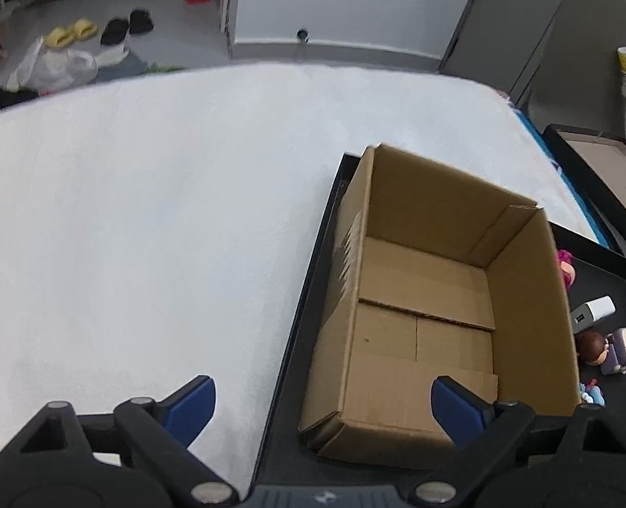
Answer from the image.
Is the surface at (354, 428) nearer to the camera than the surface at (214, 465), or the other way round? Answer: The surface at (354, 428).
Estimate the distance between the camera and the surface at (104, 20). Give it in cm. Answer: 151.0 cm.
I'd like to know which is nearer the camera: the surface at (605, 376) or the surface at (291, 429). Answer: The surface at (291, 429).
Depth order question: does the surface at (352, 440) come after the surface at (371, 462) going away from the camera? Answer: Nope.
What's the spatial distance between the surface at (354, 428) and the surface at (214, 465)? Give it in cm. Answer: 12.0 cm.
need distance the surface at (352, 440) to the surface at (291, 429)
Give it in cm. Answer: 7.7 cm.
